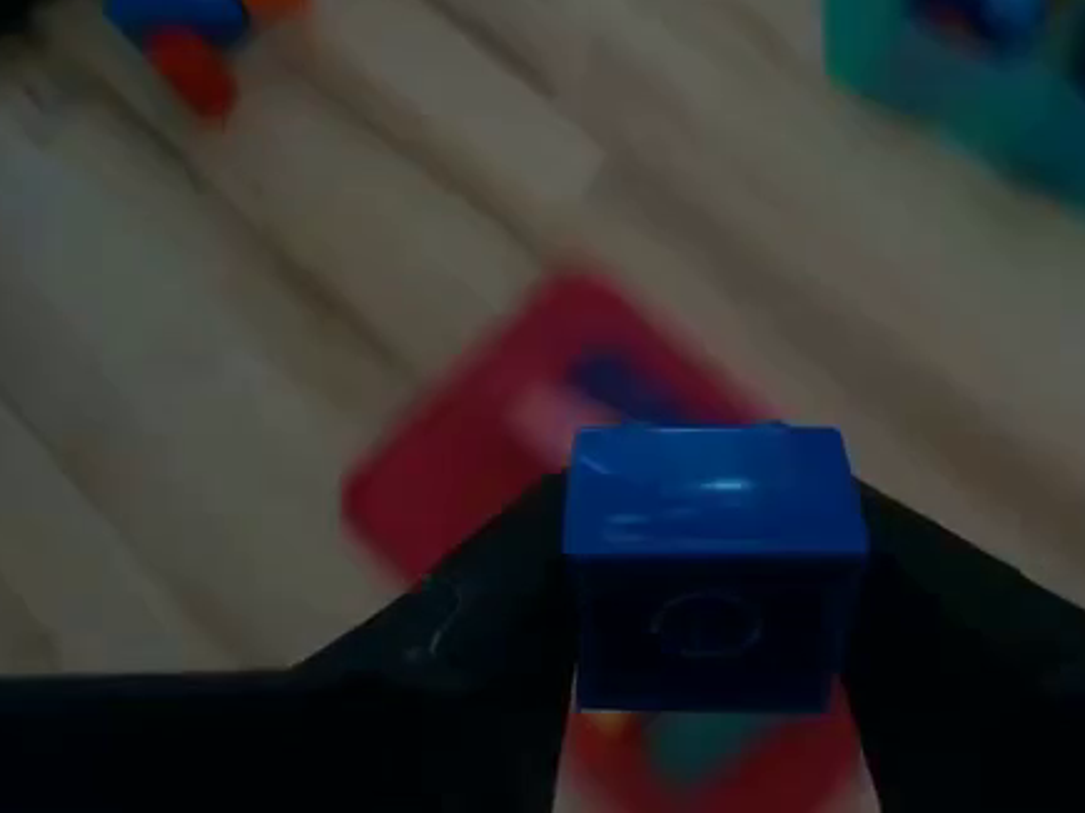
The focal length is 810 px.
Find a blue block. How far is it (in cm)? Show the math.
Pixel: (709, 514)
Endpoints: (569, 569), (861, 569)
Apparent size = 861 - 569 = 292 px
Actual size ≈ 2.9 cm
Distance from the camera = focal length × actual size / apparent size = 810 × 2.9 / 292 = 8.0 cm
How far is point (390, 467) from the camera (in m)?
0.288
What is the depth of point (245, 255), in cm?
38.1
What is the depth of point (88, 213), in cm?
39.6
